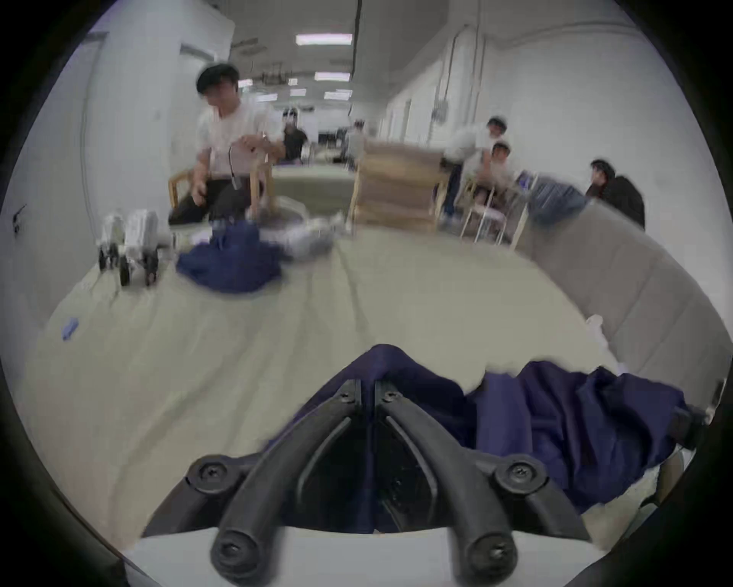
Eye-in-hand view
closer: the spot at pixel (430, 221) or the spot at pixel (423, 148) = the spot at pixel (423, 148)
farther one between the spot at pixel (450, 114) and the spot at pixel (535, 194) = the spot at pixel (450, 114)
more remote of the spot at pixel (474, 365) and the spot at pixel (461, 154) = the spot at pixel (461, 154)
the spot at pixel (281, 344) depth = 331 mm
